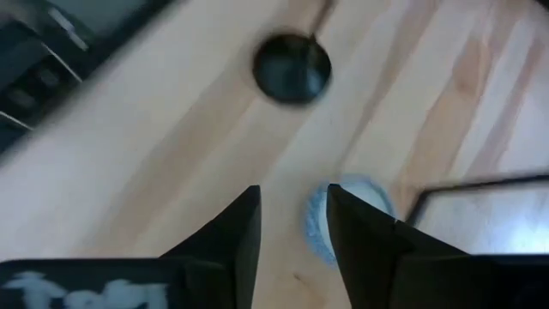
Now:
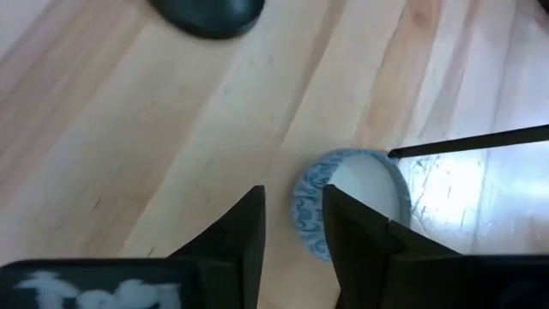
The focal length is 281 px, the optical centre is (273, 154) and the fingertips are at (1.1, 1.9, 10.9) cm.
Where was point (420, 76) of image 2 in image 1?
[460, 138]
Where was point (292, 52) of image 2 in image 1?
[348, 115]
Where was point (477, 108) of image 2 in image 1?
[528, 166]
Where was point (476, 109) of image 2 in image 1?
[526, 166]
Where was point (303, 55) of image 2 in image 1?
[356, 117]
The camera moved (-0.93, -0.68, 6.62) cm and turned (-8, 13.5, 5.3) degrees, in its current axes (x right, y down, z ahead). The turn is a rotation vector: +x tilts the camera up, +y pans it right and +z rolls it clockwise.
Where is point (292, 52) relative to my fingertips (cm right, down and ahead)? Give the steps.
Match in image 1: (348, 115)
Lens distortion: small
Without the rotation = (348, 115) rotated by (8, -13.5, -5.3) degrees = (276, 72)
Shift in y = 72 − 52 = 20 px
Pixels from centre = 72 − 154 = -82 px
Depth = (focal length × move down − pixels from centre × move ahead) / shift = (281 × (-0.68) − (-82) × 6.62) / 20 = (-191.08 − (-542.84)) / 20 = 351.76 / 20 = 17.6 cm
Right of the camera = (x − centre x) × depth / focal length = (292 − 273) × 17.6 / 281 = 1.2 cm
Down from the camera = (y − centre y) × depth / focal length = (52 − 154) × 17.6 / 281 = -6.4 cm
Offset = (right, down, depth) − fingertips = (1.2, -6.4, 17.6) − (1.1, 1.9, 10.9) = (0.1, -8.3, 6.7) cm
Between the fingers? no
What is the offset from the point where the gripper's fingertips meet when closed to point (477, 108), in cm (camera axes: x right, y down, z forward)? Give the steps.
Match in image 1: (528, 166)
Lens distortion: small
Without the rotation = (528, 166) rotated by (8, -13.5, -5.3) degrees = (427, 110)
Shift in x = 427 − 477 = -50 px
Pixels from centre = 427 − 273 = 154 px
Depth = (focal length × move right − pixels from centre × move ahead) / shift = (281 × (-0.93) − 154 × 6.62) / (-50) = (-261.33 − 1019.48) / (-50) = -1280.81 / (-50) = 25.6 cm
Right of the camera ≈ 18.8 cm
Down from the camera ≈ -4.3 cm
Offset = (right, down, depth) − fingertips = (18.8, -4.3, 25.6) − (1.1, 1.9, 10.9) = (17.7, -6.2, 14.7) cm
Between the fingers? no
